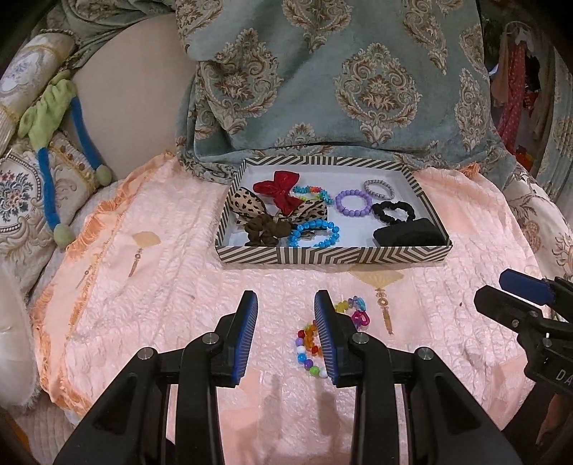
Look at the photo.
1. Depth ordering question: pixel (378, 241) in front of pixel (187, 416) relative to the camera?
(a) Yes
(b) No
b
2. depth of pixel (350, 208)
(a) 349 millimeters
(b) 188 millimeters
a
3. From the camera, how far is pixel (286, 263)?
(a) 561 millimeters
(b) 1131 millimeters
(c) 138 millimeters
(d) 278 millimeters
d
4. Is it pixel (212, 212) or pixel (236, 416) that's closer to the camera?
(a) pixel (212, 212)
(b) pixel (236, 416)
b
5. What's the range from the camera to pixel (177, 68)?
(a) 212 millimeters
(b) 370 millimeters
b
